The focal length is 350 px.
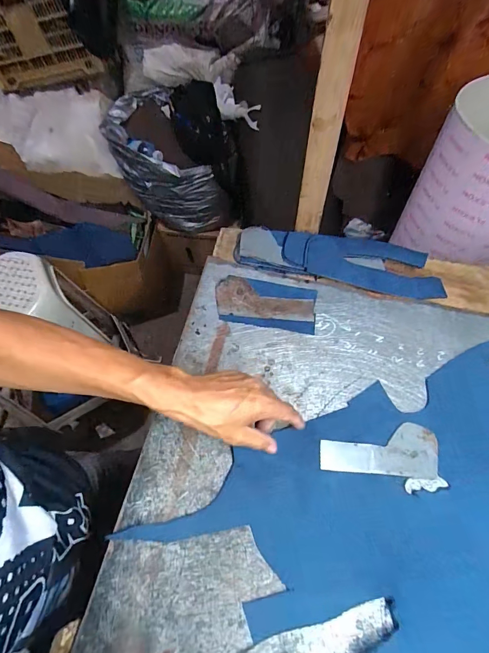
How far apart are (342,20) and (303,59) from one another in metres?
0.89

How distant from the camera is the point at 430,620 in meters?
0.34

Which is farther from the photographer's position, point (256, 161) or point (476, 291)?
point (256, 161)

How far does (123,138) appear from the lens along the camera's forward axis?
4.031ft

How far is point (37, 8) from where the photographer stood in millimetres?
1217

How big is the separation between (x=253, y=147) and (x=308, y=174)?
0.85 meters

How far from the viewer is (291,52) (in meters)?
1.10

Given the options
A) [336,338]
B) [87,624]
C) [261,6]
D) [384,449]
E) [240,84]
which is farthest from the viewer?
[240,84]

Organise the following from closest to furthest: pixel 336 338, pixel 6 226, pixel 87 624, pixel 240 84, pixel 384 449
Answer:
1. pixel 87 624
2. pixel 384 449
3. pixel 336 338
4. pixel 240 84
5. pixel 6 226

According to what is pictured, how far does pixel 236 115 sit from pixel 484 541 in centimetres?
126.5

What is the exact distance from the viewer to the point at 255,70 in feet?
3.87

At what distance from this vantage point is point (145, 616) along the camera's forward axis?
13.73 inches

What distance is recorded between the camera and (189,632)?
1.130ft

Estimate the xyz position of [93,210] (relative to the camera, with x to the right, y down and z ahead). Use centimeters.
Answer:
(-64.3, -49.3, 150.5)

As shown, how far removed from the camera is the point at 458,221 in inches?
29.30

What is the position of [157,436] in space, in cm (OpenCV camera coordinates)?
(-10.7, 13.4, 43.0)

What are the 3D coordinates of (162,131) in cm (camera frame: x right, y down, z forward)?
(-28.7, -68.4, 123.6)

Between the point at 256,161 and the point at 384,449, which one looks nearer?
the point at 384,449

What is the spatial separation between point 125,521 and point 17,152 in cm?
158.0

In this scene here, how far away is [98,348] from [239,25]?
4.207 ft

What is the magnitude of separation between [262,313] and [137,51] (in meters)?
1.26

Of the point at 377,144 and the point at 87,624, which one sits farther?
the point at 377,144

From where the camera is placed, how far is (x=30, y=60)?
1.36 m
